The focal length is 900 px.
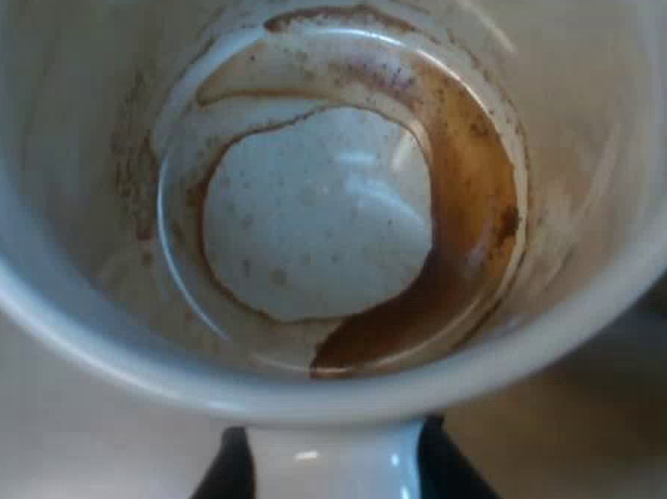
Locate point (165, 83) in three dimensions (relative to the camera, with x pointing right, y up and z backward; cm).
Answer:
(-2.7, 2.7, -14.8)

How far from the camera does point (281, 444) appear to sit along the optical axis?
0.293ft

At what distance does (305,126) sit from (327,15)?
20 millimetres

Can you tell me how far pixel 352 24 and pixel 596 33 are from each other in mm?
45

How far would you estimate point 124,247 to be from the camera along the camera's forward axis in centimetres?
13.9

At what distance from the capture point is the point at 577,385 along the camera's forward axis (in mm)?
269

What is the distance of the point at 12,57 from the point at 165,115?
1.67 inches

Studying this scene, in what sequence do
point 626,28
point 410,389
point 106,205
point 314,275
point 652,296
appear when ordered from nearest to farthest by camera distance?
point 410,389 < point 626,28 < point 106,205 < point 314,275 < point 652,296

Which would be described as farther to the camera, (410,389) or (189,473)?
(189,473)

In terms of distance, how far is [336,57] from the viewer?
0.15m

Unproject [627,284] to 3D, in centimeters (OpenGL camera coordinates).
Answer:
(2.6, -0.3, -8.1)

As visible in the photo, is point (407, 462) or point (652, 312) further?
point (652, 312)

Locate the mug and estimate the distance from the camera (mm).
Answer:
(320, 207), 158 mm

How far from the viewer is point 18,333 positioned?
27.7 centimetres

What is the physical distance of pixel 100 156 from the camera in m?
0.13

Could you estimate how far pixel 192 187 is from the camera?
154mm

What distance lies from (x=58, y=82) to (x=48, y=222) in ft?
0.06

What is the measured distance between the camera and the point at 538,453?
0.27 m
